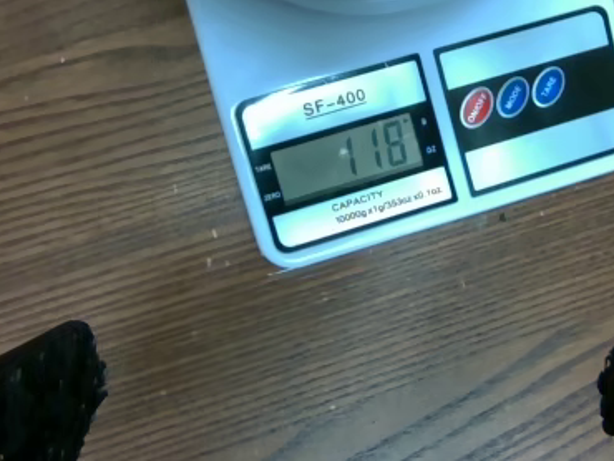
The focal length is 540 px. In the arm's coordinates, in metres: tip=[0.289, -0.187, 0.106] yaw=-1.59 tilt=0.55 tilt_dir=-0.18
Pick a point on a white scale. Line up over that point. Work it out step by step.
White scale: at (417, 113)
Where the gripper would land: (334, 275)
Error right in the picture: about 0.028 m
Error up in the picture: about 0.061 m
Picture right, in the arm's axes = (cos(yaw), sin(yaw)) = (cos(-1.59), sin(-1.59)) = (-0.019, -1.000)
Picture up, in the arm's axes = (-sin(yaw), cos(yaw)) = (1.000, -0.019)
Move = error right * picture right + error up * picture up = 0.028 * (-0.019, -1.000) + 0.061 * (1.000, -0.019) = (0.060, -0.029) m
New position = tip + move = (0.289, -0.187) + (0.060, -0.029) = (0.349, -0.216) m
Length of the move = sqrt(0.060^2 + (-0.029)^2) = 0.067 m
Lined up before moving (within 0.02 m)? 0.067 >= 0.02, so no
